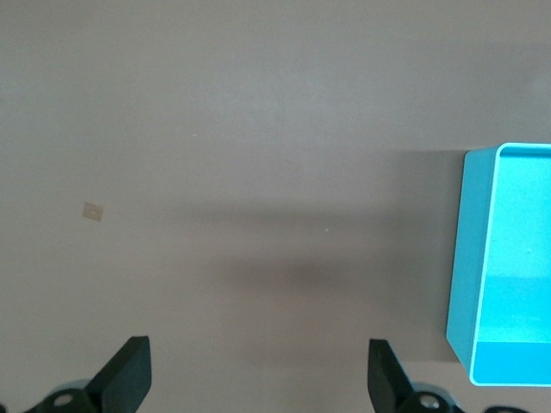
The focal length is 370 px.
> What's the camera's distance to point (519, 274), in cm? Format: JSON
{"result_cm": 55.5}
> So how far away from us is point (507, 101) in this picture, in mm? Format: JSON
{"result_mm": 519}
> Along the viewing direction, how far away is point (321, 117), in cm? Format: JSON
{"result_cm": 53.2}
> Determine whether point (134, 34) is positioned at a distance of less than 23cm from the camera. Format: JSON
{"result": false}
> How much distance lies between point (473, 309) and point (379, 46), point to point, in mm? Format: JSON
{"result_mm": 380}
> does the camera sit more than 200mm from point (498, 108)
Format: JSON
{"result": true}
